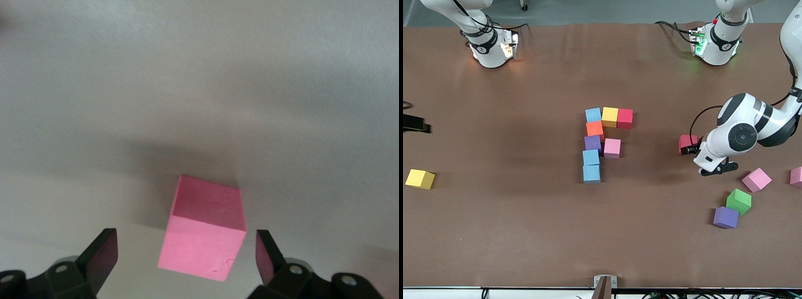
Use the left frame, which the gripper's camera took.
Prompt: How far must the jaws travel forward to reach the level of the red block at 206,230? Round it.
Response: 2 cm from the fingertips.

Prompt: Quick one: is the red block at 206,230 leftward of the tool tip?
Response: nope

